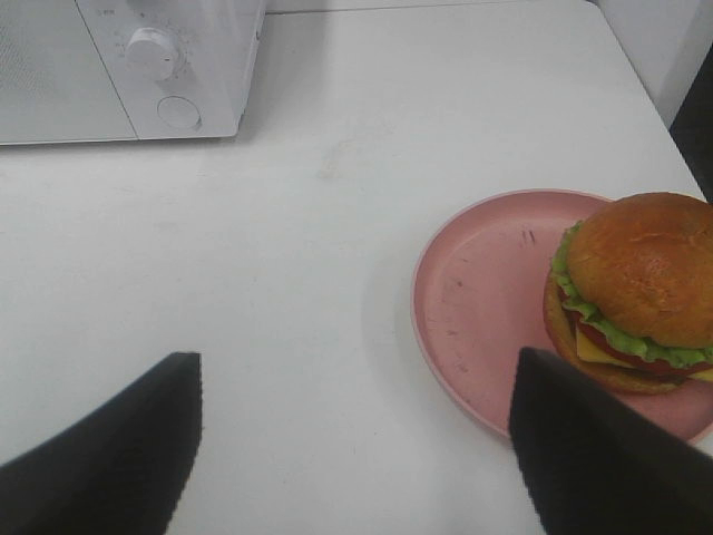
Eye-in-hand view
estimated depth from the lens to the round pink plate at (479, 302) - 0.402 m
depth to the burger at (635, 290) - 0.298 m
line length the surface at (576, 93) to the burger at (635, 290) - 0.324 m
